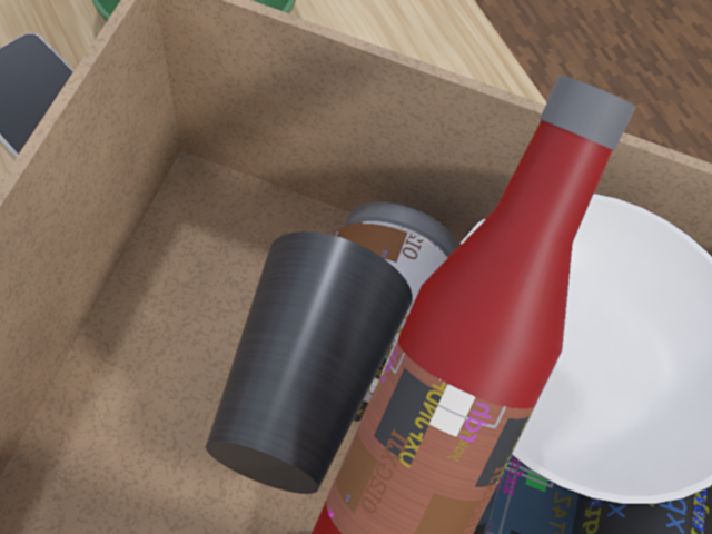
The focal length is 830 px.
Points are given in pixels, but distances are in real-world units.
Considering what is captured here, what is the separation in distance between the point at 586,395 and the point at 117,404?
0.914 feet

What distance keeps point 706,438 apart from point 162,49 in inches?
14.31

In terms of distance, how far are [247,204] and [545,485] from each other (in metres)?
0.27

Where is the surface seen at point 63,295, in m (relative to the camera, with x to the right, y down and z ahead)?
(-0.167, 0.016, 0.478)

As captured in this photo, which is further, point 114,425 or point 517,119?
point 114,425

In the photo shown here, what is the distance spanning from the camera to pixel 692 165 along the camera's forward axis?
16.55 inches

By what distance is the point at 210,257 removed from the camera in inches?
21.87

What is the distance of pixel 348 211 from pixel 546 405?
0.23m

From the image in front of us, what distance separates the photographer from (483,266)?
299 mm

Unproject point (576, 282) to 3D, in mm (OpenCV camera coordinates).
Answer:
(118, 8, 438)

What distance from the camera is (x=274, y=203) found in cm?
57.8

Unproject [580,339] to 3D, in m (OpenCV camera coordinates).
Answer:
(0.115, 0.037, 0.423)

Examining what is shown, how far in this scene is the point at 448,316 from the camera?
298mm

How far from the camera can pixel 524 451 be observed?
0.37 metres

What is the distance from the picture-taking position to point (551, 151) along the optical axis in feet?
0.96

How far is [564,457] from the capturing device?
0.38 meters

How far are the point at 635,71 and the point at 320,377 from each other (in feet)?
4.19

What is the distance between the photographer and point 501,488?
0.43m

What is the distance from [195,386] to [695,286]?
0.30 m
